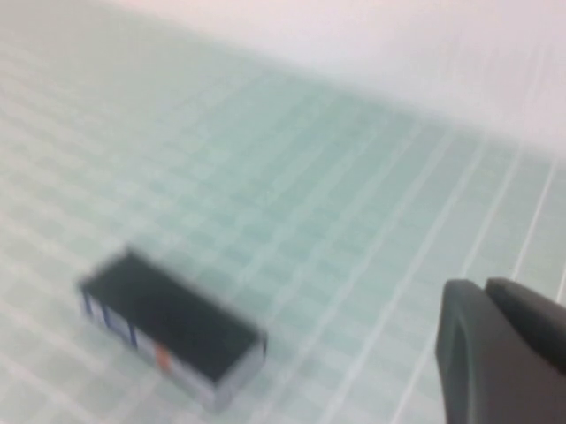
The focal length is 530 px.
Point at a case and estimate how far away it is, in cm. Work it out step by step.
Pixel: (168, 329)
Endpoints: (102, 267), (248, 380)
Size in pixels = sqrt((248 - 102)^2 + (380 - 267)^2) = 185 px
Actual size: about 18.5 cm
Depth = focal length * actual size / size in pixels = 530 * 18.5 / 185 = 53.0 cm
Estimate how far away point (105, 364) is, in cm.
50.2
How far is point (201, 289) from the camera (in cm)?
57.9
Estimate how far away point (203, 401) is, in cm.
46.6
